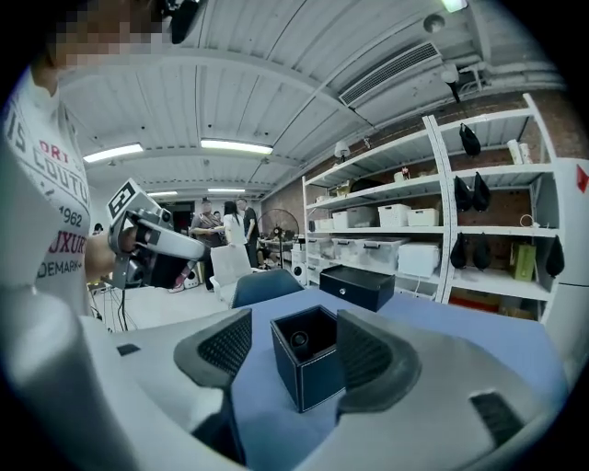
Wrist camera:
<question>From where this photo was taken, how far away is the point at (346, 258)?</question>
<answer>around 166 centimetres</answer>
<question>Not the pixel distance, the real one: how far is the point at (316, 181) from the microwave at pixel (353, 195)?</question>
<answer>This photo doesn't show any microwave.</answer>
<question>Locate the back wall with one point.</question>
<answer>(296, 204)</answer>
